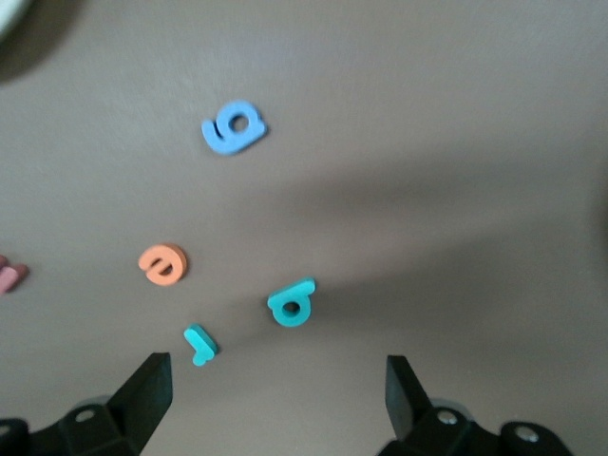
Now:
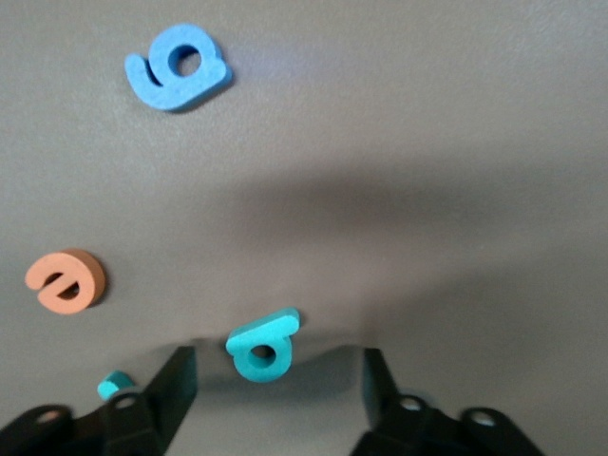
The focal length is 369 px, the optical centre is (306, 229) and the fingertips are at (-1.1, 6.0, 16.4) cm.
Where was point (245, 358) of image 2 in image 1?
[280, 311]
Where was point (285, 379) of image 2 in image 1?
[306, 325]
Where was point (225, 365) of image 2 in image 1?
[267, 316]
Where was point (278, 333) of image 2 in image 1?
[301, 293]
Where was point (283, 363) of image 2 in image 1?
[305, 313]
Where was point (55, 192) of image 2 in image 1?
[155, 206]
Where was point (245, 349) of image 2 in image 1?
[279, 305]
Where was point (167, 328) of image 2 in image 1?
[227, 292]
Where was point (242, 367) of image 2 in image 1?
[278, 317]
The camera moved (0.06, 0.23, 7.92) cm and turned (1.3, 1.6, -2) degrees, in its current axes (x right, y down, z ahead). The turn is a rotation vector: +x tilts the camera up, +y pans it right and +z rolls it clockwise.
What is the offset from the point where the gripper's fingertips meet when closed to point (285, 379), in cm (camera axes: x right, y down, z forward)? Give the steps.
In image 1: (306, 325)
Lens distortion: small
Corrected for the turn = (306, 325) rotated by (-1.3, -1.6, 2) degrees = (292, 334)
Parallax in y = 334 − 379 = -45 px
Pixels from centre = 334 − 229 = 105 px
Depth = (focal length × move down − pixels from centre × move ahead) ÷ parallax = (369 × 0.23 − 105 × 7.92) ÷ (-45) = (84.87 − 831.6) ÷ (-45) = -746.73 ÷ (-45) = 16.6 cm
Right of the camera = (x − centre x) × depth ÷ focal length = (285 − 306) × 16.6 ÷ 369 = -0.9 cm
Down from the camera = (y − centre y) × depth ÷ focal length = (379 − 229) × 16.6 ÷ 369 = 6.7 cm
From the fingertips = (right, down, depth) − fingertips = (-0.9, 6.7, 16.6) − (-1.1, 6.0, 16.4) = (0.2, 0.7, 0.2) cm
Is that point where the fingertips would close? yes
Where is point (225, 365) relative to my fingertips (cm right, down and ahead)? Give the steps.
In image 1: (267, 316)
Lens distortion: small
Corrected for the turn = (267, 316) rotated by (-1.3, -1.6, 2) degrees = (253, 324)
Parallax in y = 324 − 365 = -41 px
Pixels from centre = 324 − 229 = 95 px
Depth = (focal length × move down − pixels from centre × move ahead) ÷ parallax = (369 × 0.23 − 95 × 7.92) ÷ (-41) = (84.87 − 752.4) ÷ (-41) = -667.53 ÷ (-41) = 16.3 cm
Right of the camera = (x − centre x) × depth ÷ focal length = (225 − 306) × 16.3 ÷ 369 = -3.6 cm
Down from the camera = (y − centre y) × depth ÷ focal length = (365 − 229) × 16.3 ÷ 369 = 6.0 cm
From the fingertips = (right, down, depth) − fingertips = (-3.6, 6.0, 16.3) − (-1.1, 6.0, 16.4) = (-2.5, 0.0, -0.1) cm
Is that point where the fingertips would close? maybe
